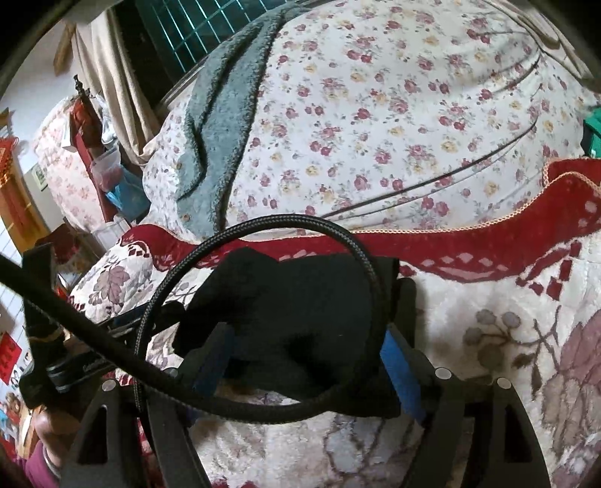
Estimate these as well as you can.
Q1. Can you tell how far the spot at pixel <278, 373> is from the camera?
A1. 166 millimeters, roughly.

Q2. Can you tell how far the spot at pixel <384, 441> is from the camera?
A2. 130 millimeters, roughly.

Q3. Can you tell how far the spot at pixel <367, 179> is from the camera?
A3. 373 millimeters, roughly.

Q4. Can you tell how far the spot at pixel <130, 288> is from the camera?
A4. 575 millimeters, roughly.

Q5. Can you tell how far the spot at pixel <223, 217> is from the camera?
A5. 576 millimeters, roughly.

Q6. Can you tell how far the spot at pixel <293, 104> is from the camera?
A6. 411 millimeters, roughly.

